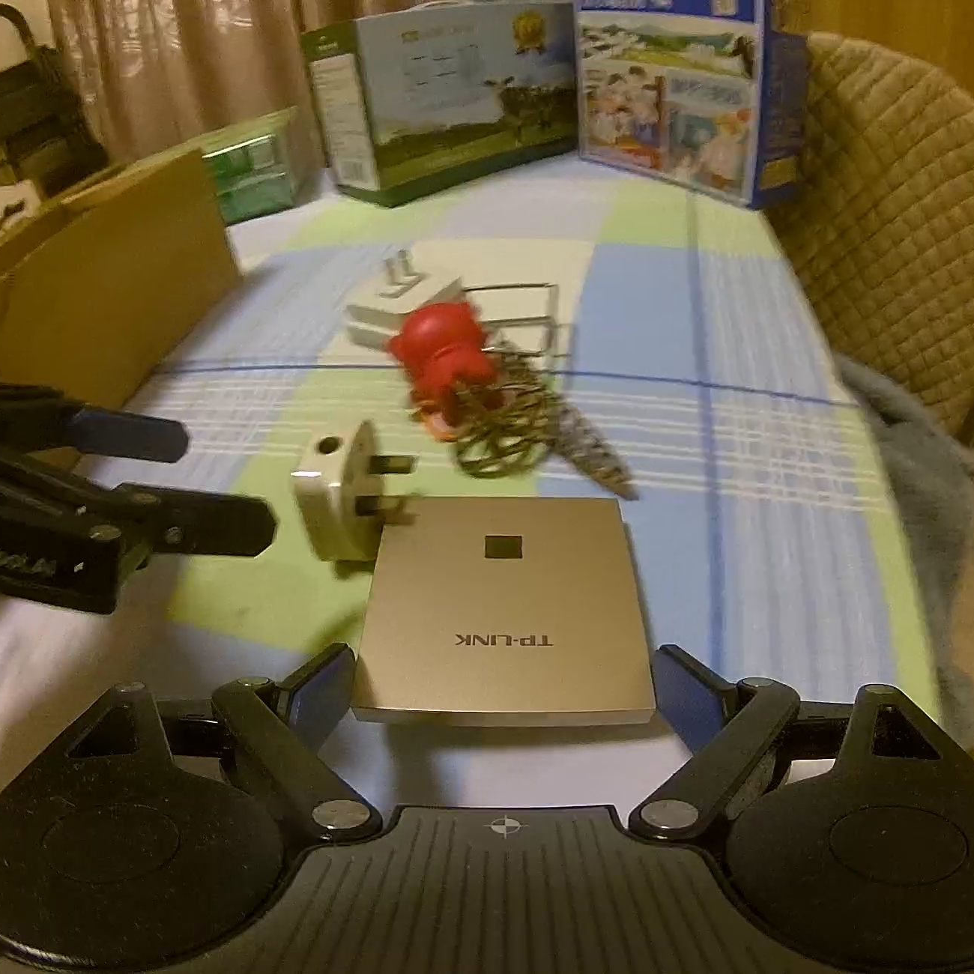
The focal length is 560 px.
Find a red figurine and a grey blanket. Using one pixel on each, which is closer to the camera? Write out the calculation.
Red figurine: pixel (437, 346), depth ≈ 25.6 cm
Grey blanket: pixel (932, 471), depth ≈ 49.7 cm
Comparison: 25.6 < 49.7
Closer: red figurine
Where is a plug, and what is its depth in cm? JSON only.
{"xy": [378, 302], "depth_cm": 30.0}
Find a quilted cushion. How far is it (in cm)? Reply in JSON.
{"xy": [903, 231], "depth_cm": 46.9}
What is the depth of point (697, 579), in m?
0.201
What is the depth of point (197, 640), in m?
0.199
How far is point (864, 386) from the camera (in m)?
0.580
